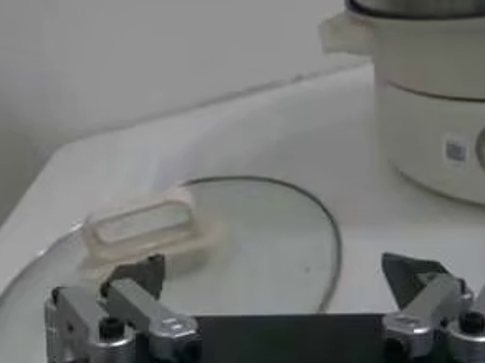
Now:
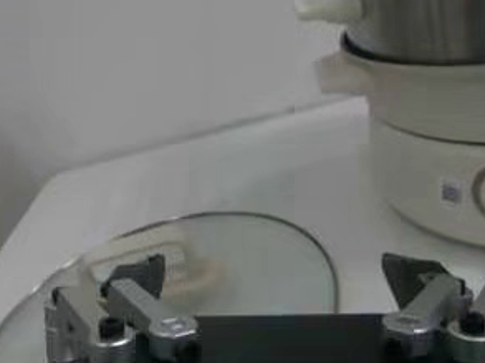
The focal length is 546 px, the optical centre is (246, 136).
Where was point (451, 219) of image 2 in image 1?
[454, 178]
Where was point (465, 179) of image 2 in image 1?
[470, 137]
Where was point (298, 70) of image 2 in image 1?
[305, 37]
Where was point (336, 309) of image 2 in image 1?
[338, 271]
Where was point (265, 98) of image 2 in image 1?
[271, 66]
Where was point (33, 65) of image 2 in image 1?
[39, 34]
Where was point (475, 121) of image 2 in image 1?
[480, 77]
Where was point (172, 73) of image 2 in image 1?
[178, 41]
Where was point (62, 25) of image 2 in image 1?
out of view
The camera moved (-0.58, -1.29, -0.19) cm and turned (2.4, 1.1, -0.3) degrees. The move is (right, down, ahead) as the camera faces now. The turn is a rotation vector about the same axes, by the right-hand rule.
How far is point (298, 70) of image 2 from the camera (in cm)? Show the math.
In image 1: (305, 37)
Lens distortion: small
Corrected for the turn = (305, 37) rotated by (-2.4, -1.1, 0.3) degrees = (295, 61)
Disparity in y = 61 - 70 = -9 px, too small to triangulate
Depth by eye ≈ 75.3 cm
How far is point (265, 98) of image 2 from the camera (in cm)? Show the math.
In image 1: (271, 66)
Lens distortion: small
Corrected for the turn = (271, 66) rotated by (-2.4, -1.1, 0.3) degrees = (261, 89)
Disparity in y = 89 - 98 = -9 px, too small to triangulate
Depth by eye ≈ 76.5 cm
